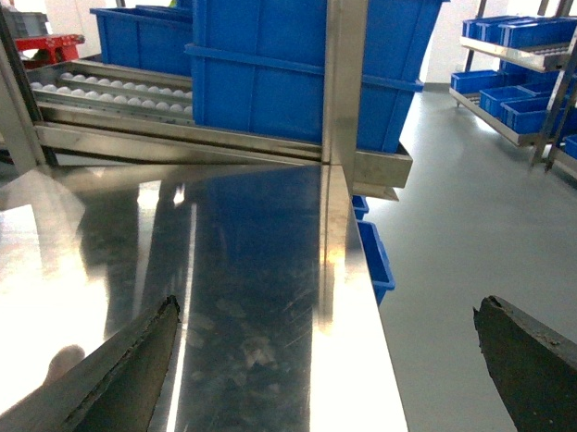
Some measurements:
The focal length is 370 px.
distance camera to the spot at pixel <301, 43> = 73 centimetres.
the roller rack at <108, 96> range from camera = 98 centimetres.
sensor-to-spot at pixel <243, 374> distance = 32 centimetres.
less depth (the spot at pixel <118, 255> vs the spot at pixel <181, 313>) = The spot at pixel <181, 313>.
the roller rack at <108, 96> → the spot at pixel <32, 168> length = 32 centimetres.
viewer distance to the spot at pixel <29, 139> = 74 centimetres.
nearer of the spot at pixel <244, 335> and the spot at pixel <32, 168> = The spot at pixel <244, 335>.
